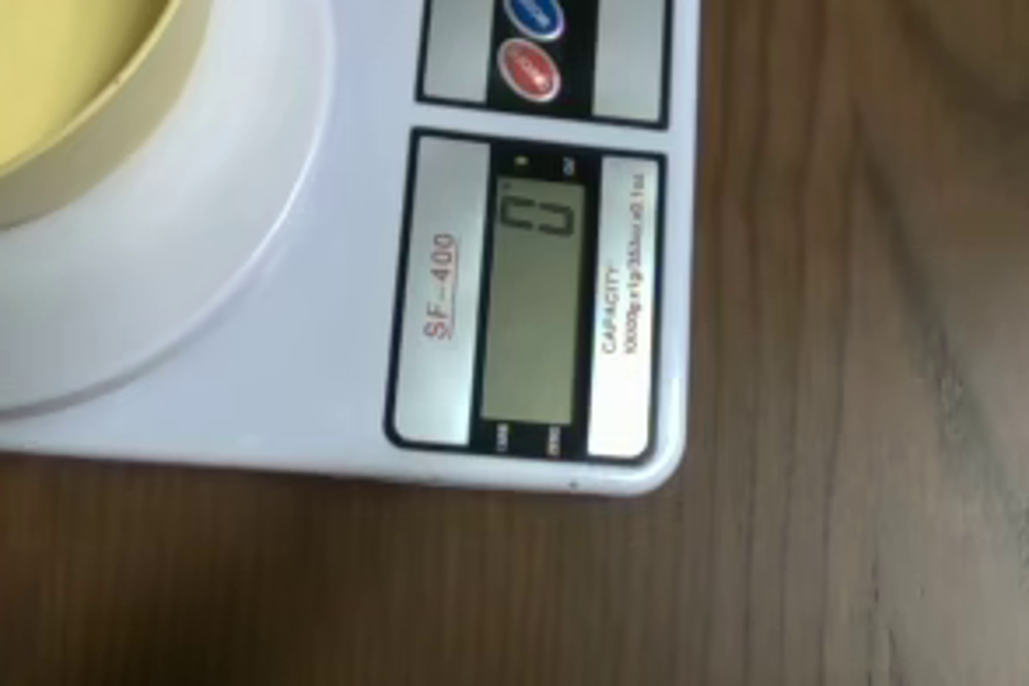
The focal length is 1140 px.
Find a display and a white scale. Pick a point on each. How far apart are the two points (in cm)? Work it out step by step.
Display: pixel (533, 320), depth ≈ 23.9 cm
White scale: pixel (362, 292), depth ≈ 23.6 cm
Difference in the image plane ≈ 3.6 cm
Depth difference = 23.9 − 23.6 = 0.3 cm
Straight-line distance = √(difference in the image plane² + depth difference²) = √(3.6² + 0.3²) = 3.6 cm
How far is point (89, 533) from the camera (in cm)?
24.6
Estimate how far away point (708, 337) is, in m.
0.256
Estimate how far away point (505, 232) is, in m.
0.242
